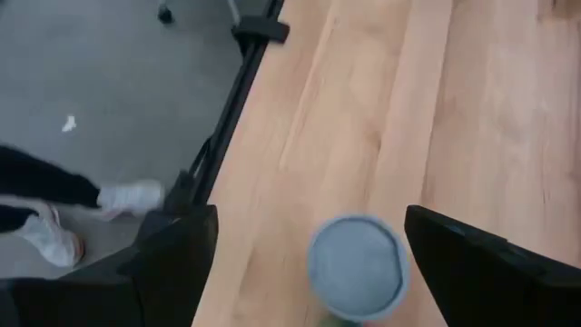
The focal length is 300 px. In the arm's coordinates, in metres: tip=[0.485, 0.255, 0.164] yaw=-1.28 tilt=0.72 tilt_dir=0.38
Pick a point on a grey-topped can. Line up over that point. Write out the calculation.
Grey-topped can: at (357, 267)
Where the gripper would land: (315, 240)
Error right in the image ≈ 0.026 m
Error up in the image ≈ -0.015 m
Image right, in the arm's axes = (cos(yaw), sin(yaw)) = (cos(-1.28), sin(-1.28)) = (0.287, -0.958)
Image up, in the arm's axes = (-sin(yaw), cos(yaw)) = (0.958, 0.287)
Move = error right × image right + error up × image up = 0.026 × (0.287, -0.958) + (-0.015) × (0.958, 0.287) = (-0.007, -0.029) m
Target = tip + move = (0.485, 0.255) + (-0.007, -0.029) = (0.478, 0.226) m
Distance to move = √((-0.007)² + (-0.029)²) = 0.030 m
Lined up before the move (within 0.02 m)? 0.030 ≥ 0.02, so no
